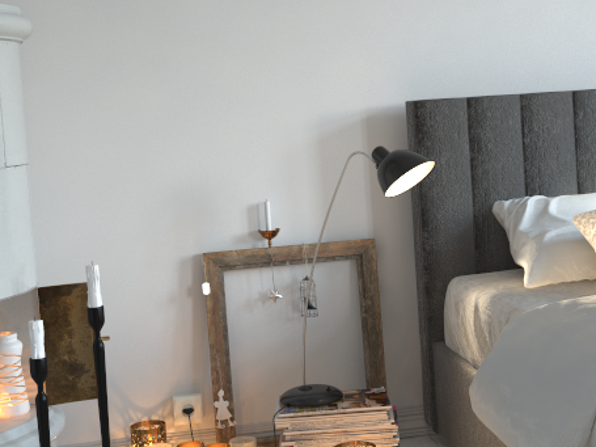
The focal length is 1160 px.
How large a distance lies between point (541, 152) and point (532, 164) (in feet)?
0.15

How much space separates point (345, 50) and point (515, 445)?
5.11ft

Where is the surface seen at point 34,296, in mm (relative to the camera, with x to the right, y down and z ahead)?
(-679, 188, 3072)

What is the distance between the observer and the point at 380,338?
3582 mm

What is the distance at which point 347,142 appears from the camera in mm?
3574

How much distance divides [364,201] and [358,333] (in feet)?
1.36

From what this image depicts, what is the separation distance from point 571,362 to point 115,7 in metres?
1.81

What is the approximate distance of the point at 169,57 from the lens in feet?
11.4

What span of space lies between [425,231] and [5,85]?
1.29 metres

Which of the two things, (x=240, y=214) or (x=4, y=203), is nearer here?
(x=4, y=203)

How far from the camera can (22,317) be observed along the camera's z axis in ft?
10.1

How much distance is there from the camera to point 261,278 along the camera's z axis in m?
3.58

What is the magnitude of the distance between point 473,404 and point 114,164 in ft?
4.58

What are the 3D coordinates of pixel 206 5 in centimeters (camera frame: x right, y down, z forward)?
(-27, -65, 348)

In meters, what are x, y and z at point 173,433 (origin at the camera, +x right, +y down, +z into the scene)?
(-0.37, 0.63, 3.59)

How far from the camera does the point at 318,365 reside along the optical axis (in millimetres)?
3627

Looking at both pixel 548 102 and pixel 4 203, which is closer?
pixel 4 203

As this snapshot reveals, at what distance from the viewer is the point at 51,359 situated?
309 cm

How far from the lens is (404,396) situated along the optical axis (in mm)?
3672

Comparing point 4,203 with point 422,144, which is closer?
point 4,203

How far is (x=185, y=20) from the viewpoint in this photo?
3477 mm
